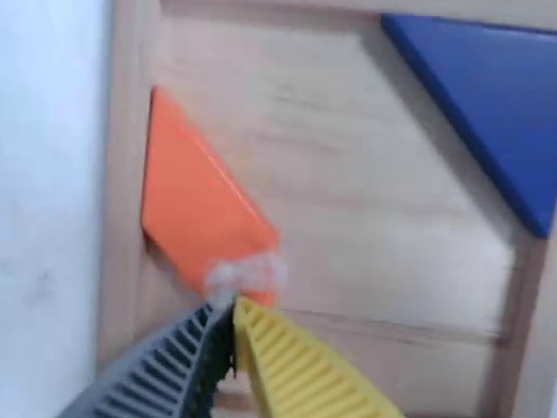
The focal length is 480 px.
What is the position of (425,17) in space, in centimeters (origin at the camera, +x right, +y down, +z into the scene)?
(3.4, -4.5, 11.7)

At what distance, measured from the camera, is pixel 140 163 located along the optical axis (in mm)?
124

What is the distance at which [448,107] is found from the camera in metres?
0.121

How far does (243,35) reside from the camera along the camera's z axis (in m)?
0.120

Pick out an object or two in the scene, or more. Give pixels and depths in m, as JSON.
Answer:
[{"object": "orange parallelogram", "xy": [197, 217], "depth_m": 0.124}]

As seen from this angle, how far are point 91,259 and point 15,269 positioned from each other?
2.0 cm

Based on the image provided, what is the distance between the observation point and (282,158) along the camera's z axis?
0.409 ft

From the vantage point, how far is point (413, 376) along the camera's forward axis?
0.441 ft

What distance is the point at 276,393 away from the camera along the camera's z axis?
92 millimetres

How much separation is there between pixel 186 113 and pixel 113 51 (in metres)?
0.023

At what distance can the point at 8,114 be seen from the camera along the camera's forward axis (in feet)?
0.396

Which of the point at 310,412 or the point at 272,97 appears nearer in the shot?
the point at 310,412

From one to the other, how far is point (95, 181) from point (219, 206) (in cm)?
3.3

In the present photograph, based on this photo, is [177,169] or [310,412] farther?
[177,169]

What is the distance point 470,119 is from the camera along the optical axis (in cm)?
12.0

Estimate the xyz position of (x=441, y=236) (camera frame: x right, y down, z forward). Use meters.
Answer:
(0.042, 0.007, 0.128)

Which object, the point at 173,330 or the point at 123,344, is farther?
the point at 123,344

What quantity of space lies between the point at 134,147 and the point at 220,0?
0.042m
